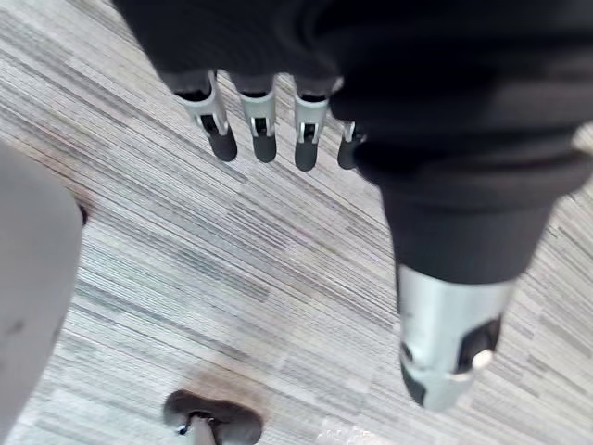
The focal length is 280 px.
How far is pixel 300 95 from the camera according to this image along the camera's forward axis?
12.7 cm

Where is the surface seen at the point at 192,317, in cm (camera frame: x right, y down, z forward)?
(-19.9, 15.4, 49.7)

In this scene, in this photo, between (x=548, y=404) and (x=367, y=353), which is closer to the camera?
(x=367, y=353)

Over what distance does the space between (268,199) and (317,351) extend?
0.309 m

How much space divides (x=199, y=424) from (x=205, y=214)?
14.78 inches

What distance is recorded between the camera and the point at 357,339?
1.850 feet

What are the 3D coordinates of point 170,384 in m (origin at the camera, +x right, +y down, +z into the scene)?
(-0.240, 0.275, 0.503)

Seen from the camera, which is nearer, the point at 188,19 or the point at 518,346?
the point at 188,19

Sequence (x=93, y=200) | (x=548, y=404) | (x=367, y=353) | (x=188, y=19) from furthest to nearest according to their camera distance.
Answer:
1. (x=548, y=404)
2. (x=367, y=353)
3. (x=93, y=200)
4. (x=188, y=19)

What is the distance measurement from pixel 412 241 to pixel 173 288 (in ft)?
1.663

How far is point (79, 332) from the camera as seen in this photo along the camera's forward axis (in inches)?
18.46

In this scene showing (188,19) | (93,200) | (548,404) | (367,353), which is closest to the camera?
(188,19)

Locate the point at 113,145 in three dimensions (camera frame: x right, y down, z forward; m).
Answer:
(-0.320, -0.145, 0.471)

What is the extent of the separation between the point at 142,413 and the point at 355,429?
40.1cm

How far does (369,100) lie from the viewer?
51 mm

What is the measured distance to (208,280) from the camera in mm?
501

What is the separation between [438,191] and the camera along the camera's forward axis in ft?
0.164

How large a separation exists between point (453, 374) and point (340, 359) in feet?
1.737

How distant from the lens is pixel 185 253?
1.616 feet

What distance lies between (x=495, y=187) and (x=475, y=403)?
804 mm

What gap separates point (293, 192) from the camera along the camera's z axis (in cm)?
54.2

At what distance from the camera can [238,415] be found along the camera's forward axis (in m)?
0.516

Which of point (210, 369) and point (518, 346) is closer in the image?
point (210, 369)
